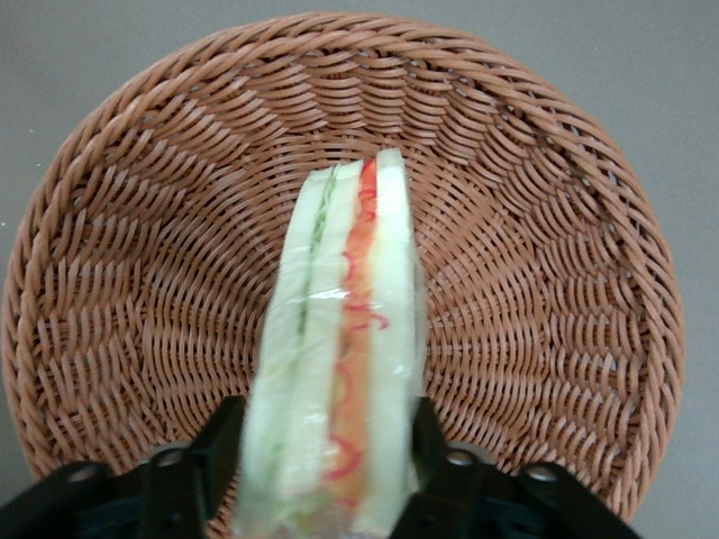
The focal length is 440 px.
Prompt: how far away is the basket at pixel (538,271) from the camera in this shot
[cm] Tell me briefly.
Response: Looks like 22.0 centimetres.

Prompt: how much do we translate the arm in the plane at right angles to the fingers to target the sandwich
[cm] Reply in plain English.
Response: 0.4 centimetres right and 3.2 centimetres up in the gripper's own frame.

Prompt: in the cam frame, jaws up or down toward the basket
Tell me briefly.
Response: Up, as the camera sees it.

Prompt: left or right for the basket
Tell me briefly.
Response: Easy: right.

